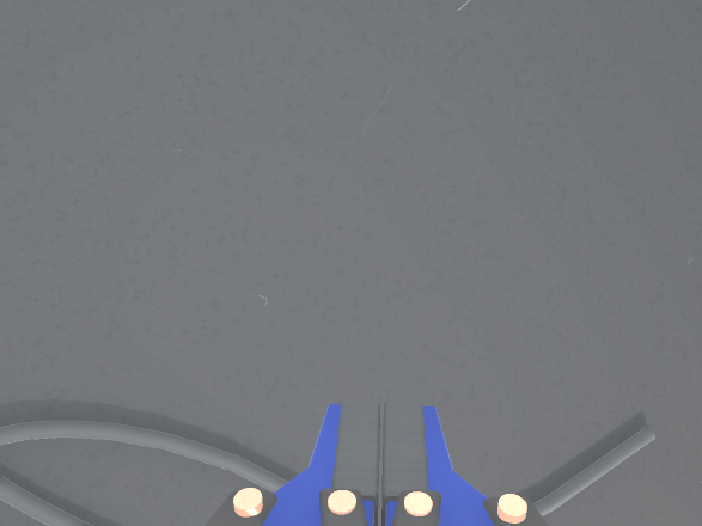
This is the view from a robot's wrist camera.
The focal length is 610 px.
right of the claw: the spot at pixel (421,49)? Yes or no?
Answer:
yes
right of the claw: the spot at pixel (43,95)? Yes or no?
Answer:
no
To center the gripper's aim on the spot at pixel (421,49), which vertical direction in the camera picture?
Answer:
up
